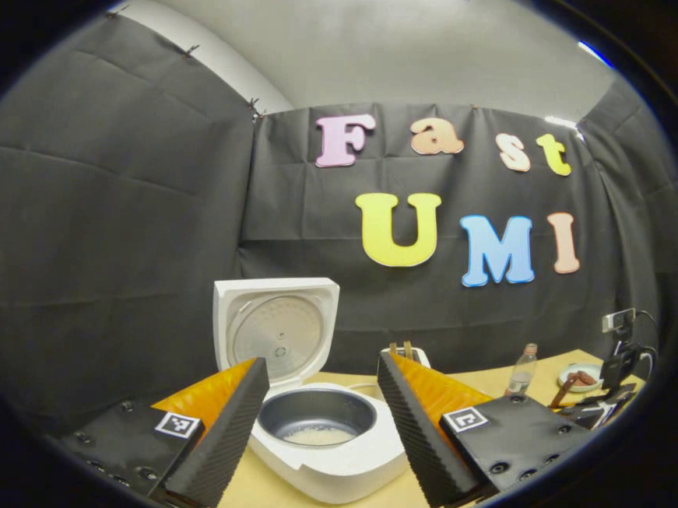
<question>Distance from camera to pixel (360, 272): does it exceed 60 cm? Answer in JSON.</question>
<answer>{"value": true}</answer>
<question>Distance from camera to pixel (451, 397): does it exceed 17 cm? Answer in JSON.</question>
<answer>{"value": false}</answer>
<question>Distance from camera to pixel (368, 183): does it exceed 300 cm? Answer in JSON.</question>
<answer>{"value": false}</answer>
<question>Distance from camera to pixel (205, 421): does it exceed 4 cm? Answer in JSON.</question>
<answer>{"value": true}</answer>
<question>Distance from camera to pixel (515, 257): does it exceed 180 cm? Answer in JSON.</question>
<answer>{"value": false}</answer>
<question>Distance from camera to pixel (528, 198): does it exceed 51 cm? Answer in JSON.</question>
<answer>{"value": true}</answer>
